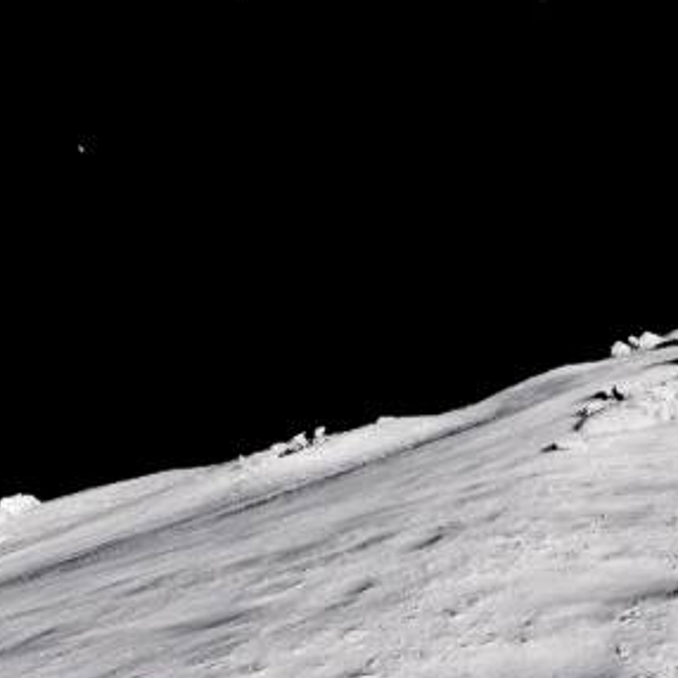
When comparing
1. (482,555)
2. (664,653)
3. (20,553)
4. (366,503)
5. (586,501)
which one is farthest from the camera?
(20,553)

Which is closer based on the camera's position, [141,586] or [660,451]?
[141,586]

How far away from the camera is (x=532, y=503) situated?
896cm

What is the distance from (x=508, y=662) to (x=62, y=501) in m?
63.0

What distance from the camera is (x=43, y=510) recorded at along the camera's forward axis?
61.2 m

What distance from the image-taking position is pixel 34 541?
50.7 metres

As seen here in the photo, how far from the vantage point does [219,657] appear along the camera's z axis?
20.2 ft

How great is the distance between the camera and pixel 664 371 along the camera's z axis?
19.2 metres

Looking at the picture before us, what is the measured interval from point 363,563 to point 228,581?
1.88 metres

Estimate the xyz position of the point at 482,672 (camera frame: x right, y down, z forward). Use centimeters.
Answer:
(93, 214, 480)

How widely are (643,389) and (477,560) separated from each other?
1015 centimetres

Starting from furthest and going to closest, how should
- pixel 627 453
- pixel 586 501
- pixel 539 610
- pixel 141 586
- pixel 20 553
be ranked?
pixel 20 553
pixel 627 453
pixel 141 586
pixel 586 501
pixel 539 610

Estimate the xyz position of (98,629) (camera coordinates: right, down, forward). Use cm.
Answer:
(-256, 318, 852)

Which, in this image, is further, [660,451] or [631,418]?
[631,418]

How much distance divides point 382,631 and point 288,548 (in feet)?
15.0

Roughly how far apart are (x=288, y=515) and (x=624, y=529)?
697cm

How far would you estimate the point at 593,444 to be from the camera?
12.1 metres

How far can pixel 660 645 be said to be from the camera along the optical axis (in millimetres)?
4726

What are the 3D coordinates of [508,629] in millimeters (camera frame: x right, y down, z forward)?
(1235, 2103, 5384)

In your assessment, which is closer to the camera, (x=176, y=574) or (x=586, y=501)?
(x=586, y=501)

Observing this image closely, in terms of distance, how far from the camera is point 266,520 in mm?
13823

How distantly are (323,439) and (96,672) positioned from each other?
158ft

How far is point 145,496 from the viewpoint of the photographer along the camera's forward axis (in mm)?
54400
